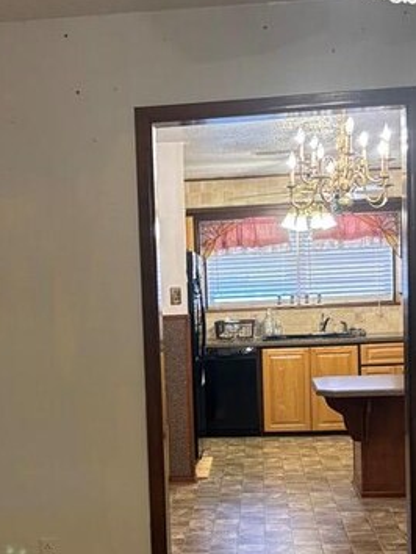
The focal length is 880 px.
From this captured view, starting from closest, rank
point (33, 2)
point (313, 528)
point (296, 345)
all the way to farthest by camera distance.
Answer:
point (33, 2), point (313, 528), point (296, 345)

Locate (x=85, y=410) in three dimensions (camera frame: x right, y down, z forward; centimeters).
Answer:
(-47, 51, 328)

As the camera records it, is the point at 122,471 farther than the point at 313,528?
No

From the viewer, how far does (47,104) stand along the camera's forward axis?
3328 millimetres

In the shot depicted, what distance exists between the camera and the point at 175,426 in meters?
6.46

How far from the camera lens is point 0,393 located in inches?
130

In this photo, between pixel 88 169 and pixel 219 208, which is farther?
pixel 219 208

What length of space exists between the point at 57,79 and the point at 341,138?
292 centimetres

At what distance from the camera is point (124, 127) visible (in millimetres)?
3309

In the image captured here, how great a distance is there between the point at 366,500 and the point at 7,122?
3547mm

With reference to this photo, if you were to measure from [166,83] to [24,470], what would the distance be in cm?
153

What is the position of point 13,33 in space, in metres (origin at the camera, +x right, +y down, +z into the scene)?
(-0.72, -0.88, 3.34)

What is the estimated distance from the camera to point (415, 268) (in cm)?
322

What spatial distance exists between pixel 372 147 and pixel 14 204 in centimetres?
463

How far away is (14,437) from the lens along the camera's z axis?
3.29 metres

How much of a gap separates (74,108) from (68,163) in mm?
198

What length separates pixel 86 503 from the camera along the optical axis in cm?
326

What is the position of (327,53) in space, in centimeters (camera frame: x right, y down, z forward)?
(42, -78, 330)

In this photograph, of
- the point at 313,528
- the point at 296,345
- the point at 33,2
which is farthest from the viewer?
the point at 296,345

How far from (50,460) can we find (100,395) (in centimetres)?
32

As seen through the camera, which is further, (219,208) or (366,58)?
(219,208)

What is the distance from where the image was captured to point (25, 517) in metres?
3.27

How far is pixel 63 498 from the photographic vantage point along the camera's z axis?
327 cm
